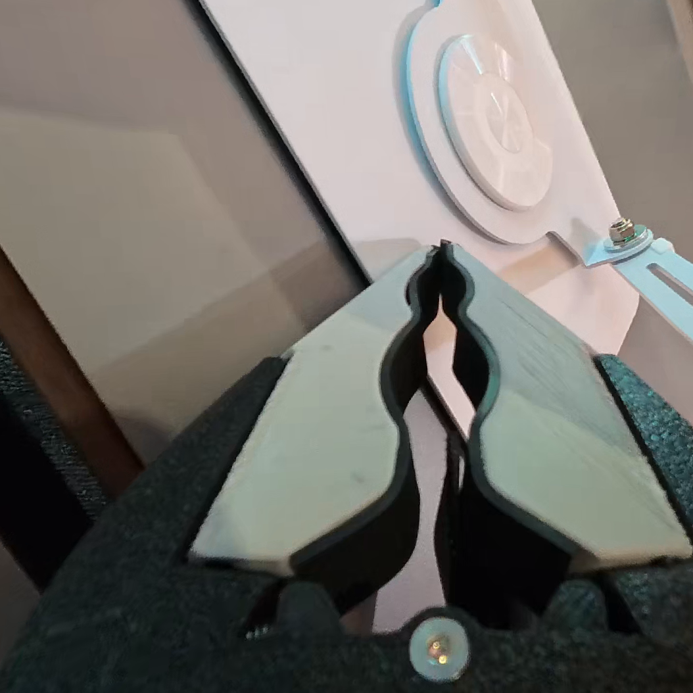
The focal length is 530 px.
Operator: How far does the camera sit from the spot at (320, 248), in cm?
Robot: 13 centimeters.
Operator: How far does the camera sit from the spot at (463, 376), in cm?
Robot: 11 centimeters.
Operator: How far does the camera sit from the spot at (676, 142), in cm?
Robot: 34 centimeters.
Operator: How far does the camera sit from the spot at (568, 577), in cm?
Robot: 6 centimeters.
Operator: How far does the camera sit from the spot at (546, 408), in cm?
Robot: 8 centimeters.
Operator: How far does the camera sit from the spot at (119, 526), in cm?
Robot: 8 centimeters.
